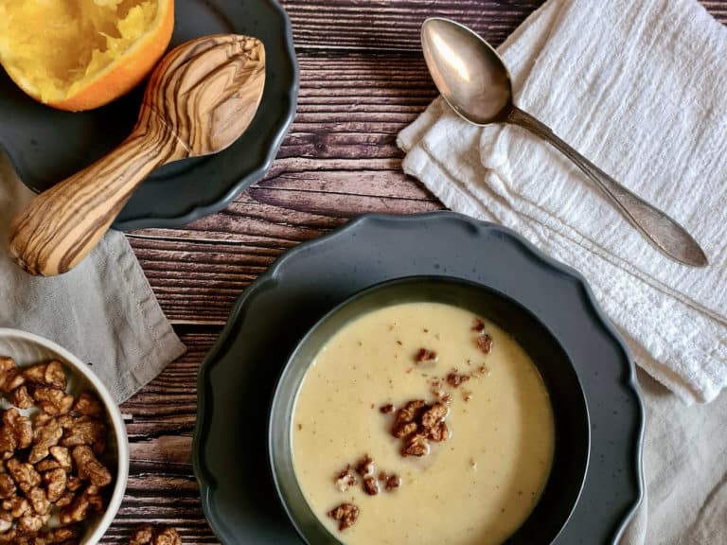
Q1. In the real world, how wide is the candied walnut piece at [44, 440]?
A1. Around 1.3 cm.

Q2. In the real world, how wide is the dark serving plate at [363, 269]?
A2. Around 23.1 cm.

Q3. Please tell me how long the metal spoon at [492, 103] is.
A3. Around 20.6 cm.

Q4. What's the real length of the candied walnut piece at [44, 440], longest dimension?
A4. Around 2.8 cm.

